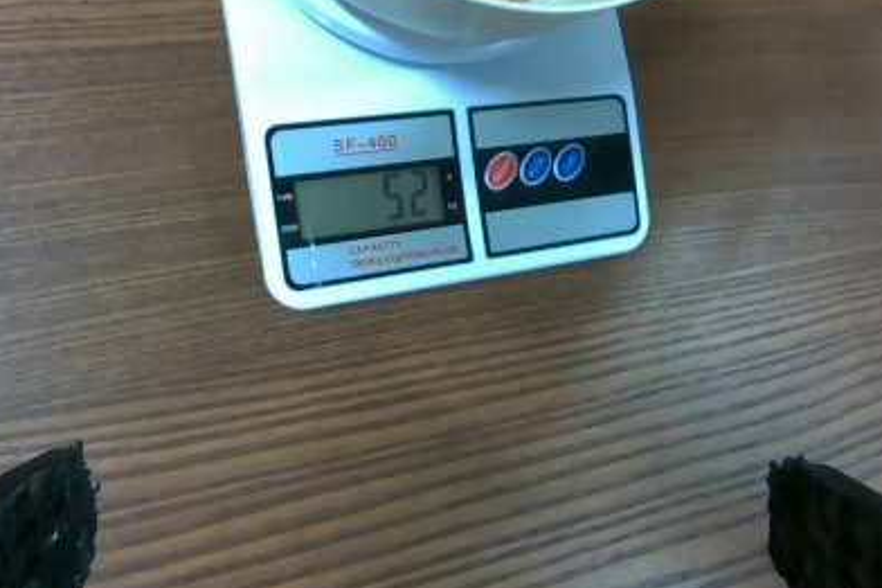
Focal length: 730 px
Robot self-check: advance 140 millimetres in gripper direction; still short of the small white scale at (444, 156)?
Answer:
Yes.
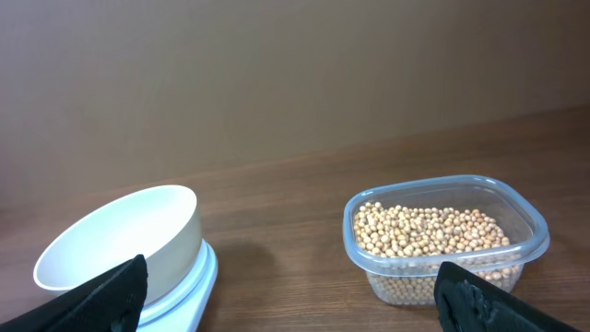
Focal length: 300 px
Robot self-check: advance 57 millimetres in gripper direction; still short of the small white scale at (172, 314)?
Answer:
Yes.
